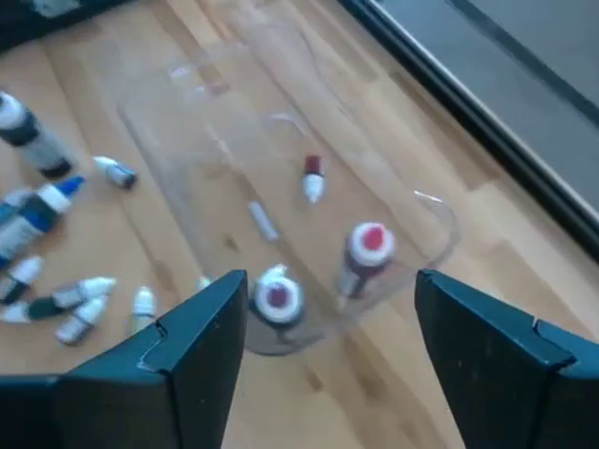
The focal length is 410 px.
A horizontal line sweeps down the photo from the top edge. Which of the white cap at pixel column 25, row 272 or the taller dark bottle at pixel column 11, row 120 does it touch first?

The taller dark bottle

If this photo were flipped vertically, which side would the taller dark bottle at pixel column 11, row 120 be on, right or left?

Left

